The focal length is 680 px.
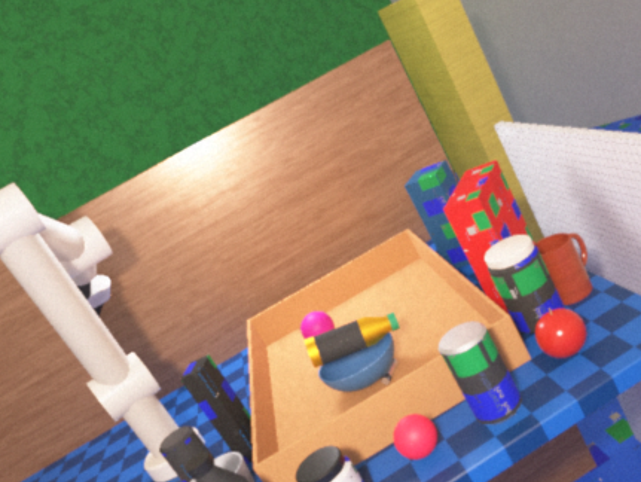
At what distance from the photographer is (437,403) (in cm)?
93.2

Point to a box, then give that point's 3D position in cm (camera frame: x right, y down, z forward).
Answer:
(430,206), at (21.5, -6.8, 131.7)

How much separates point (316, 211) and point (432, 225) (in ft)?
1.021

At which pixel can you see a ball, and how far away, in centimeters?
(415, 436), 84.2 centimeters

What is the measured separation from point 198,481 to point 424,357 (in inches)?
17.45

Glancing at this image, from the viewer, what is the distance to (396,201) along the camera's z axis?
5.142 feet

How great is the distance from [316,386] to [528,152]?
690 millimetres

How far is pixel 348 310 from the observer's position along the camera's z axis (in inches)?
57.28

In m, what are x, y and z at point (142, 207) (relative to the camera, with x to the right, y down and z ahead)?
(-0.366, -0.069, 1.491)

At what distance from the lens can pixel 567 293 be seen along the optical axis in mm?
1001

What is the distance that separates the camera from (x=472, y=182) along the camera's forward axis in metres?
1.079

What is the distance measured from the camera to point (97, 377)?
1.151 m

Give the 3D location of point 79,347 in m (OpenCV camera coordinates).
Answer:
(-0.369, 0.166, 1.120)

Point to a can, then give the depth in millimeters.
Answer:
(481,372), 818 millimeters

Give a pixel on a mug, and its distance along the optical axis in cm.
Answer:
(565, 265), 98.5 cm

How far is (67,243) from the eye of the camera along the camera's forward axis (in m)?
1.158

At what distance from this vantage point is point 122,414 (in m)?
1.172

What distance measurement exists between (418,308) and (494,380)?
0.455m

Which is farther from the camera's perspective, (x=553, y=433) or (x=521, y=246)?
(x=521, y=246)
